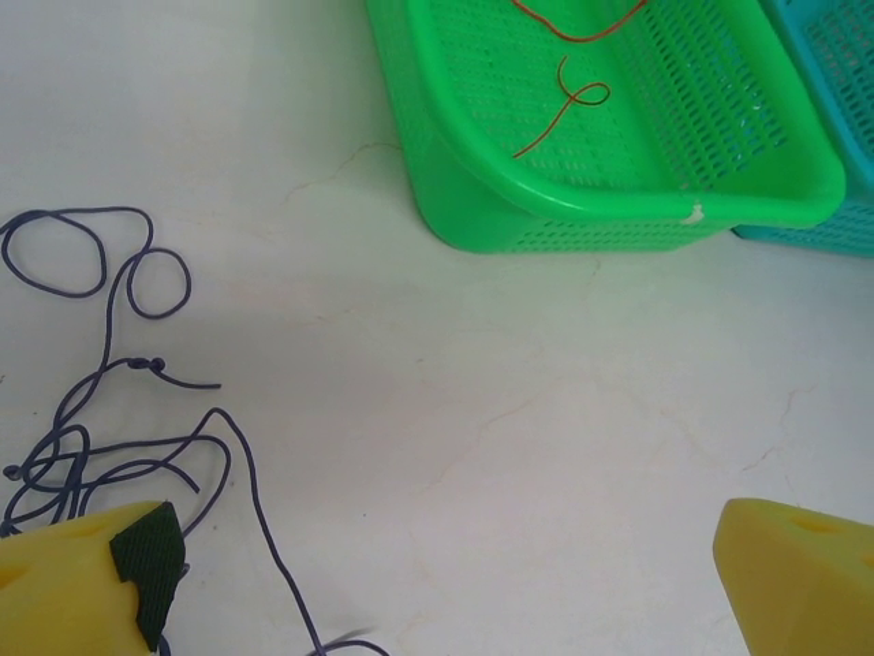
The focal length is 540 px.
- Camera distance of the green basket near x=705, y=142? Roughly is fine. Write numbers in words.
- thirty-six centimetres
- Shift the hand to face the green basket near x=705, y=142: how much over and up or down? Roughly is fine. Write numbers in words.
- right eighteen centimetres, up three centimetres
